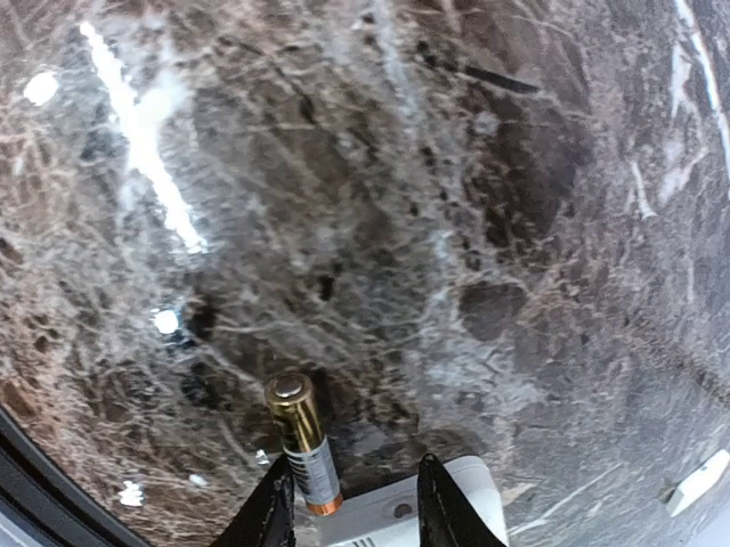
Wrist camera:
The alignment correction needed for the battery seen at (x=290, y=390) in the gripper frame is 14 millimeters left and 31 millimeters up.
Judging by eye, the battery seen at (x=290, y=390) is 79 millimeters from the camera.
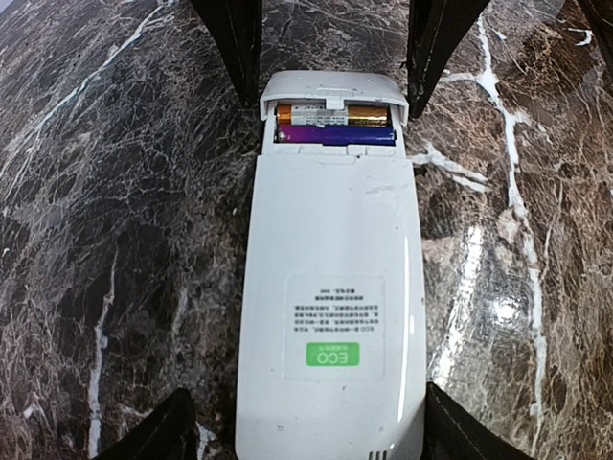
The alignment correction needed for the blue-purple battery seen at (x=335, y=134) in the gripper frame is 11 millimeters right and 72 millimeters up.
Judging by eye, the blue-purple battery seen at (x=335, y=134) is 114 millimeters from the camera.
